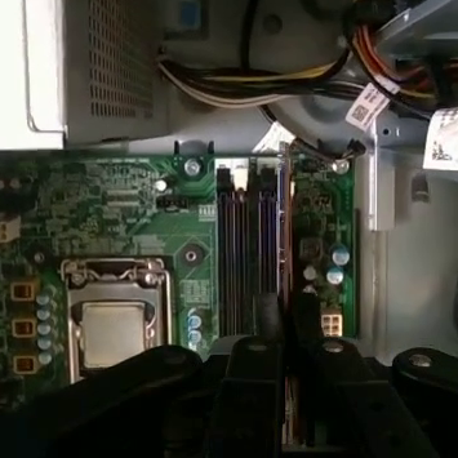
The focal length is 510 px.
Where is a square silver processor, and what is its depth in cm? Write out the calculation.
Location: (112, 327)
Opposite edges: (80, 335), (145, 335)
Apparent span = 145 - 80 = 65 px
Real span ~ 3.2 cm
Depth = focal length * real span / apparent span = 510 * 3.2 / 65 = 25.1 cm
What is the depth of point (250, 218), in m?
0.25
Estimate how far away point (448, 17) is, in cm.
15.8
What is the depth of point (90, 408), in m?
0.09
